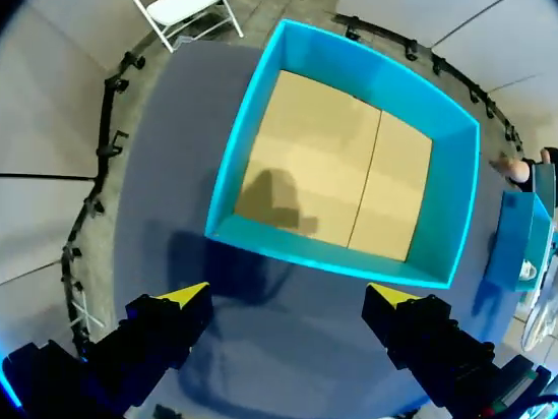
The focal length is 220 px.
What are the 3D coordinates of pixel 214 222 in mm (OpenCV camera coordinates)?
(-70, 14, 227)

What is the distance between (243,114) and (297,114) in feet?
0.540

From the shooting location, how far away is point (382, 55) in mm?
216

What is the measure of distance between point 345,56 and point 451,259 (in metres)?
0.361

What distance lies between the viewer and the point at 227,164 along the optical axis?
217 mm

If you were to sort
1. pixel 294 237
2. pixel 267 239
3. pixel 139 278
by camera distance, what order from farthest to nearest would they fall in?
pixel 139 278, pixel 294 237, pixel 267 239

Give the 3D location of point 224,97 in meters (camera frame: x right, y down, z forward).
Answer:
(-0.102, -0.203, 0.345)

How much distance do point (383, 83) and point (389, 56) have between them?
54.60 inches

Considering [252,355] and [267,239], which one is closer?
[267,239]

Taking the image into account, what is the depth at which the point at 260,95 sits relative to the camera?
0.257 metres

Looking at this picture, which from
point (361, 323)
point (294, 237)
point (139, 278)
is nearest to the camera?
point (294, 237)

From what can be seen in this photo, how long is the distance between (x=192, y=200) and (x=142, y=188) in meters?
0.110

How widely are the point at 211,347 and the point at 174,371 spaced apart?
0.556 feet

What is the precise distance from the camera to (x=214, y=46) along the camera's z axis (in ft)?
1.092

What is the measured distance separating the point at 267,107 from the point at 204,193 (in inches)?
7.32

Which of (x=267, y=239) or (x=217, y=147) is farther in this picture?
(x=217, y=147)

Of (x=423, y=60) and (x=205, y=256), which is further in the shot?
(x=423, y=60)

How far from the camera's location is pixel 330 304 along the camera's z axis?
1.273ft

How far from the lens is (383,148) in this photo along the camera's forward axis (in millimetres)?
364

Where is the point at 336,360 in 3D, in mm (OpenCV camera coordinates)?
(131, 358, 403)

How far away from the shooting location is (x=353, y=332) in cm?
39.8

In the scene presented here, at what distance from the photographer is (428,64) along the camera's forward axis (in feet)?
3.712

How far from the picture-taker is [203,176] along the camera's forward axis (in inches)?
13.95
